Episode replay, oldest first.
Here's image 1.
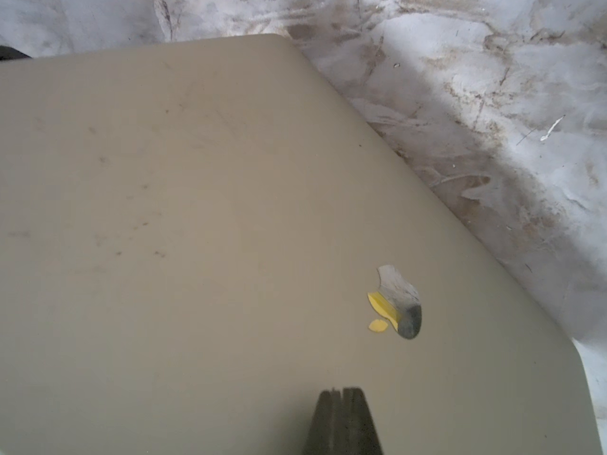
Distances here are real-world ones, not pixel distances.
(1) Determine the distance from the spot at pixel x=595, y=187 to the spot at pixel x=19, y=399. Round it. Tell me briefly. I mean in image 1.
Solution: ~29 centimeters
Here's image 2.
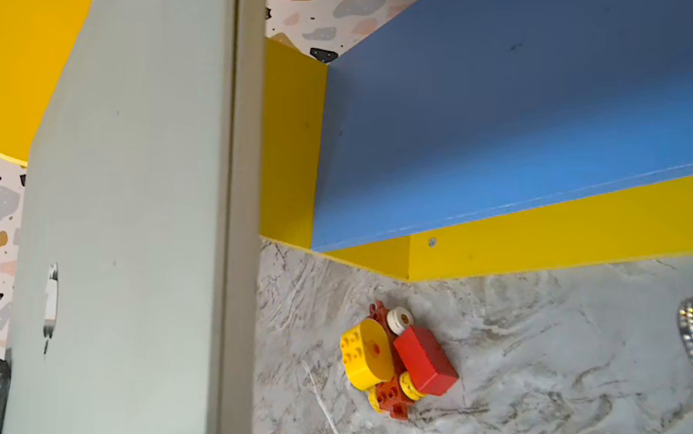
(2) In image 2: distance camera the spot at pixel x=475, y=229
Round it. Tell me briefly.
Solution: Its depth is about 58 centimeters.
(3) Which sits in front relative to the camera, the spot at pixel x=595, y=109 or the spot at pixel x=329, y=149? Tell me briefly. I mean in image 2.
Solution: The spot at pixel x=595, y=109 is in front.
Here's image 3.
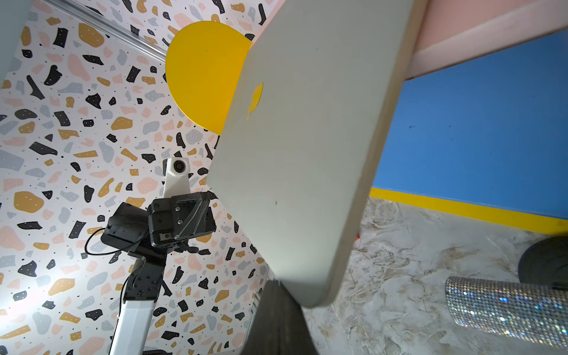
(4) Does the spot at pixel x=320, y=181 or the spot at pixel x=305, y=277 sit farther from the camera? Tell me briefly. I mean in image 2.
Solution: The spot at pixel x=305, y=277 is deeper.
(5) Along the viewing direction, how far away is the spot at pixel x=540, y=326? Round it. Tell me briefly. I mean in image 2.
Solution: 51 centimeters or so.
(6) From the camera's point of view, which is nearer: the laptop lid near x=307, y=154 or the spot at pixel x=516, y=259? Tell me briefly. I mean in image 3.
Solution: Closer: the laptop lid near x=307, y=154
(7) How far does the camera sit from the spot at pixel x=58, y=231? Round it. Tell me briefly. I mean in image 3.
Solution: I'd say 61 centimeters.
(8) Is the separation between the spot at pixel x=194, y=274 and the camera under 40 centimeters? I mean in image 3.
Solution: No
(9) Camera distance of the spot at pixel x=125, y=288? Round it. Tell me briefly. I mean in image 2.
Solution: Roughly 12 centimeters from the viewpoint.
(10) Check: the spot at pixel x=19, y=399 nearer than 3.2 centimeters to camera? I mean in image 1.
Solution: No
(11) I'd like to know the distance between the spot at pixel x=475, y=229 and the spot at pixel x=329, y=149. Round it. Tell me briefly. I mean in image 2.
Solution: That's roughly 16 centimeters.
